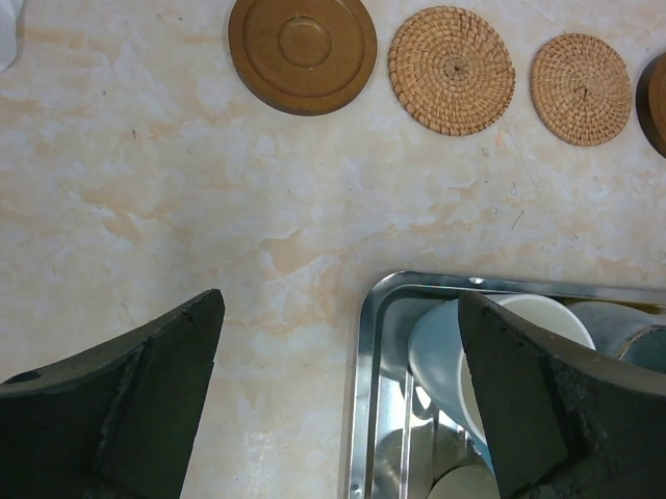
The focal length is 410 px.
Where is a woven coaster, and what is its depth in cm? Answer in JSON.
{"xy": [452, 72], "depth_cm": 32.1}
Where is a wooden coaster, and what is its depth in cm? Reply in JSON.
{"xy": [304, 54], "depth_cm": 30.0}
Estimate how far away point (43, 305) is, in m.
0.260
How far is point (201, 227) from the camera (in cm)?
28.2
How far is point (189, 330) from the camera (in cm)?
11.8
